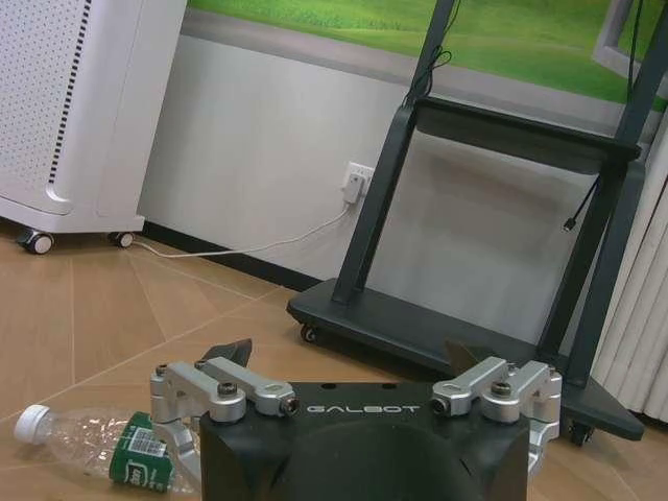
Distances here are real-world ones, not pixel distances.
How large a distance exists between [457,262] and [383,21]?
740mm

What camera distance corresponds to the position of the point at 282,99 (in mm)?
1269

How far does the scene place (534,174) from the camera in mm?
1134

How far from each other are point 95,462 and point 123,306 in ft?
1.546

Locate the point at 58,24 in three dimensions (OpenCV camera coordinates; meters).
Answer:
(-0.573, -0.486, 0.856)

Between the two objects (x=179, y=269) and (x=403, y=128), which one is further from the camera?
(x=179, y=269)

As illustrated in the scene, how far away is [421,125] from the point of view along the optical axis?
1081mm

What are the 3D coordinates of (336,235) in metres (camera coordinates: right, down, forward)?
(0.021, -0.058, 1.265)

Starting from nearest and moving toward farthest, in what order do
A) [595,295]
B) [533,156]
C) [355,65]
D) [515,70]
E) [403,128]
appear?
1. [595,295]
2. [403,128]
3. [533,156]
4. [515,70]
5. [355,65]

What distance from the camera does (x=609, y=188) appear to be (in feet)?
3.174

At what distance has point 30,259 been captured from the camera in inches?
34.48

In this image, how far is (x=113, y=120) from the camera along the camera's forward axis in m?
0.973

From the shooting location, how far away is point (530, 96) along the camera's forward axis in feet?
3.681

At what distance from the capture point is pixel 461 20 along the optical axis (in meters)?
1.144

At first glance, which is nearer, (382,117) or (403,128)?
(403,128)

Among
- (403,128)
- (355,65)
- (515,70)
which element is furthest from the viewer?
(355,65)

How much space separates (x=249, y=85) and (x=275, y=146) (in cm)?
21.3

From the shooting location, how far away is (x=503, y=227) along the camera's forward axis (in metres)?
1.160

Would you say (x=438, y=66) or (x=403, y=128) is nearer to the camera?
(x=403, y=128)

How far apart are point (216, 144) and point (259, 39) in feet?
1.161

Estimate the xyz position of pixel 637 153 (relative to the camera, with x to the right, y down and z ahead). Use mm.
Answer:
(623, -204, 822)

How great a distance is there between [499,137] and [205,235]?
36.75 inches

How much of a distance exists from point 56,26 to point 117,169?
324mm
